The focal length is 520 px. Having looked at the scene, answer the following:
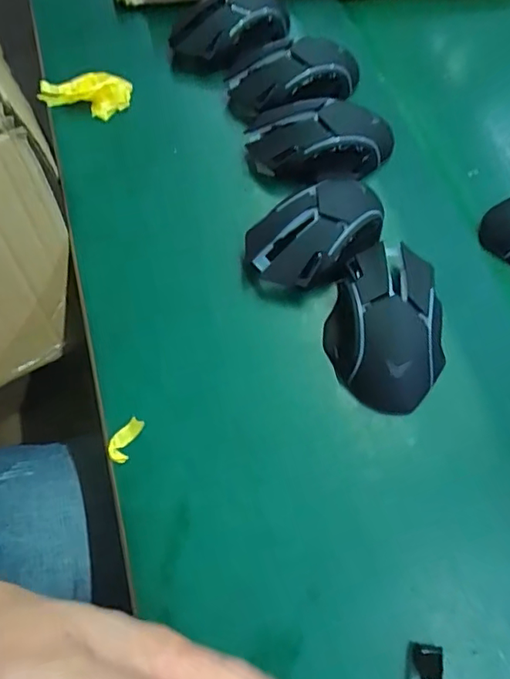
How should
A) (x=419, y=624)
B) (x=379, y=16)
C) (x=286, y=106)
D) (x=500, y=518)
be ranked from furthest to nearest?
(x=379, y=16) → (x=286, y=106) → (x=500, y=518) → (x=419, y=624)

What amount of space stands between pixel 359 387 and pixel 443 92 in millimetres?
320

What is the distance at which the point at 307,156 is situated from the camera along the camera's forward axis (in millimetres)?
406

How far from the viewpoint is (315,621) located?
0.297 meters

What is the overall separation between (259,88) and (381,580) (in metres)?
0.382

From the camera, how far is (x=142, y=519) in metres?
0.312

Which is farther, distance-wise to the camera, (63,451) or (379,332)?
(63,451)

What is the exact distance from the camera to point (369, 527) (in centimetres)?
31.3

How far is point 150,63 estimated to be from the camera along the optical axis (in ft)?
1.545

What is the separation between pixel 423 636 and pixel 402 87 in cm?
44.3

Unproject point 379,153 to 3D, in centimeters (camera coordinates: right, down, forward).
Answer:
(10.0, -14.9, 42.6)

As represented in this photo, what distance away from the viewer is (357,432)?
1.106 feet

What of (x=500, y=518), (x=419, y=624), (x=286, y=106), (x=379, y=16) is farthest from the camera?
(x=379, y=16)

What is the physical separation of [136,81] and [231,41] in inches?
3.58

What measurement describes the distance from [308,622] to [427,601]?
0.069 meters

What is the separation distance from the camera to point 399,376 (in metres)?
0.331

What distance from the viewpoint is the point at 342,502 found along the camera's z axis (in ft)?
1.049

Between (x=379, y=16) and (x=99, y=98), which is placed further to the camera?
(x=379, y=16)

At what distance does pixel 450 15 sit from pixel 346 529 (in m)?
0.512

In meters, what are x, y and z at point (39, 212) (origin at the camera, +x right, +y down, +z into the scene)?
(-0.152, -0.089, 0.365)

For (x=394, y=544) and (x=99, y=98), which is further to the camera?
(x=99, y=98)

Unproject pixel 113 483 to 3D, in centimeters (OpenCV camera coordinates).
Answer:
(-8.9, 9.1, 32.3)

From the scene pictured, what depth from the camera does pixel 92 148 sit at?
0.444 metres
